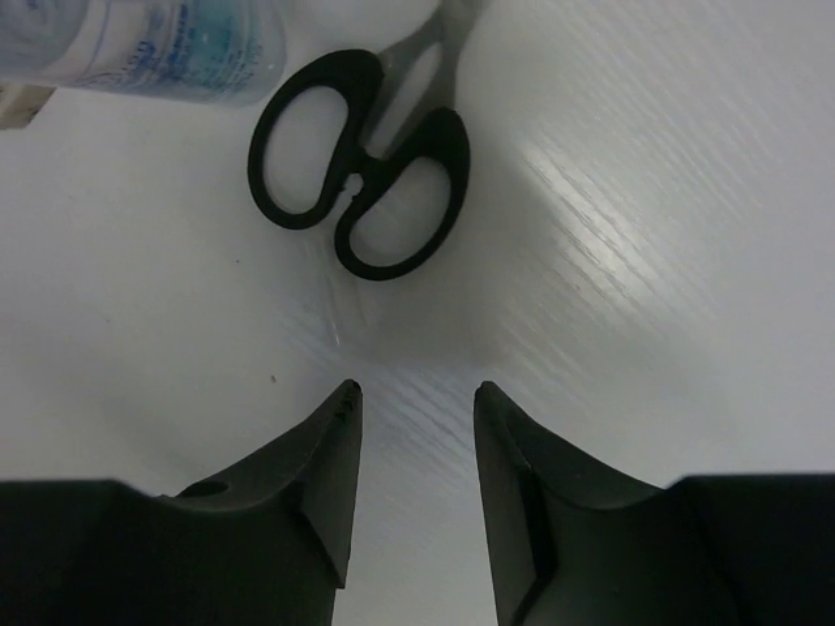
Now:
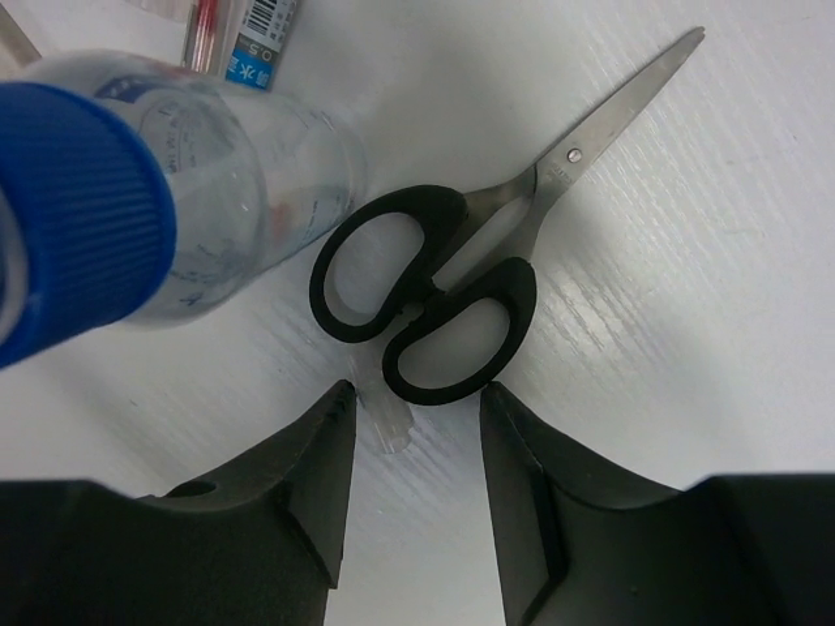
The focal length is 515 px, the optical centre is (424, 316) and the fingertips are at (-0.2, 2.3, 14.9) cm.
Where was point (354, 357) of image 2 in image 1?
[307, 243]
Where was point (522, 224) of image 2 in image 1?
[440, 71]
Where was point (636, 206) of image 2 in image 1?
[554, 20]
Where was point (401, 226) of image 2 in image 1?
[323, 100]
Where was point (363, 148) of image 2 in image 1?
[281, 16]
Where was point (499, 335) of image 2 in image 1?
[440, 197]
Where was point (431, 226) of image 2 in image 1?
[352, 93]
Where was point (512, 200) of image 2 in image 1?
[427, 48]
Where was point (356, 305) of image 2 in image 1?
[299, 192]
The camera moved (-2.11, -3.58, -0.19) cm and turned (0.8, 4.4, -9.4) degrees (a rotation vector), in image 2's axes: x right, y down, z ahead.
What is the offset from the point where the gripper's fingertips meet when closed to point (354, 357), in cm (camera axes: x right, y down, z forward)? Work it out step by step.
Same point in image 1: (307, 243)
Lens distortion: small
Without the rotation = (307, 243) rotated by (-0.8, -4.4, 9.4) degrees = (278, 227)
Disparity in y = 227 - 357 = -130 px
Pixels from centre = 227 - 316 = -89 px
Depth = (focal length * move down - pixels from centre * move ahead) / disparity = (515 * (-3.58) - (-89) * (-0.19)) / (-130) = (-1843.7 - 16.91) / (-130) = -1860.61 / (-130) = 14.3 cm
Right of the camera = (x - centre x) * depth / focal length = (354 - 424) * 14.3 / 515 = -1.9 cm
Down from the camera = (y - centre y) * depth / focal length = (357 - 316) * 14.3 / 515 = 1.1 cm
From the fingertips = (right, down, depth) - fingertips = (-1.9, 1.1, 14.3) - (-0.2, 2.3, 14.9) = (-1.7, -1.2, -0.6) cm
Between the fingers? maybe
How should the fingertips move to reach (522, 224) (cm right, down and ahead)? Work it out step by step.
Same point in image 1: (440, 71)
Lens distortion: small
Without the rotation = (440, 71) rotated by (-0.8, -4.4, 9.4) degrees = (440, 83)
Disparity in y = 83 - 224 = -141 px
Pixels from centre = 83 - 316 = -233 px
Depth = (focal length * move down - pixels from centre * move ahead) / disparity = (515 * (-3.58) - (-233) * (-0.19)) / (-141) = (-1843.7 - 44.27) / (-141) = -1887.97 / (-141) = 13.4 cm
Right of the camera = (x - centre x) * depth / focal length = (522 - 424) * 13.4 / 515 = 2.5 cm
Down from the camera = (y - centre y) * depth / focal length = (224 - 316) * 13.4 / 515 = -2.4 cm
From the fingertips = (right, down, depth) - fingertips = (2.5, -2.4, 13.4) - (-0.2, 2.3, 14.9) = (2.7, -4.7, -1.5) cm
Between the fingers? no
